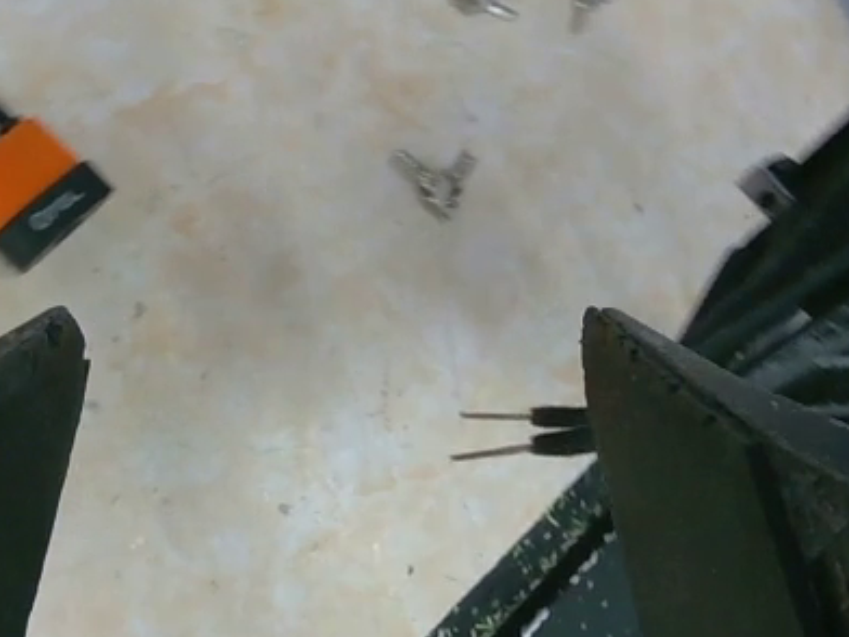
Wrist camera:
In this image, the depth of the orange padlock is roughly 30.4 centimeters.
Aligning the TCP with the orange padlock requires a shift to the left.
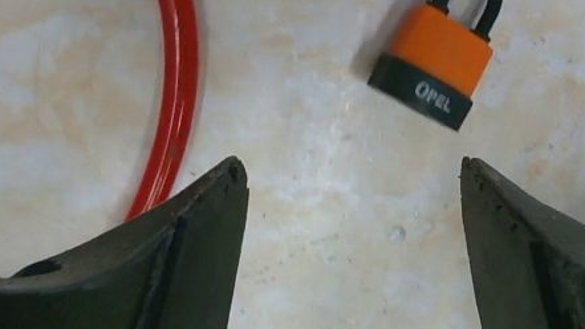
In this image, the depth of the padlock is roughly 21.7 centimeters.
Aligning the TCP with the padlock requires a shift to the right.
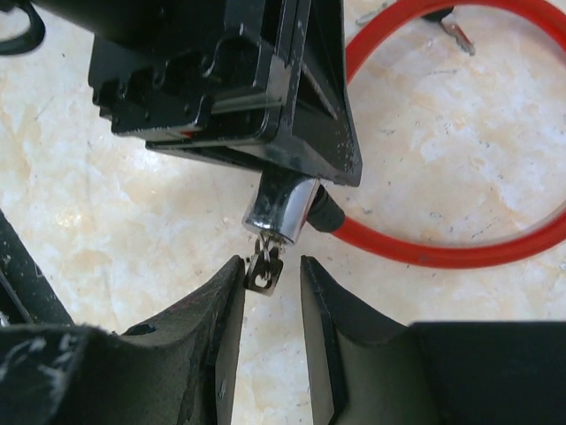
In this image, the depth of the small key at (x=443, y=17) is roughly 22.7 centimeters.
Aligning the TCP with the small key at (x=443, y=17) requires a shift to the right.
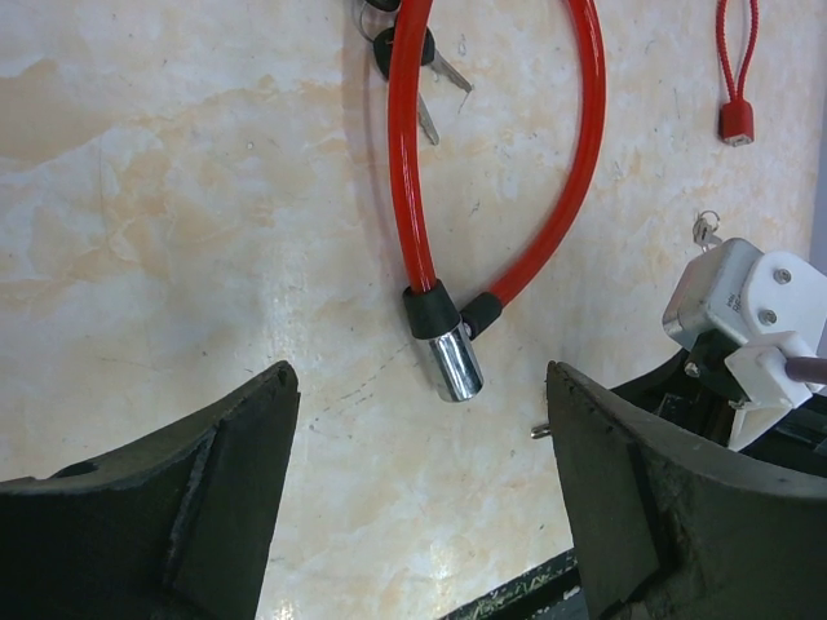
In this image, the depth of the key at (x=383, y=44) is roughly 22.1 centimeters.
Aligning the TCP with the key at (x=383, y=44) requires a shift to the left.
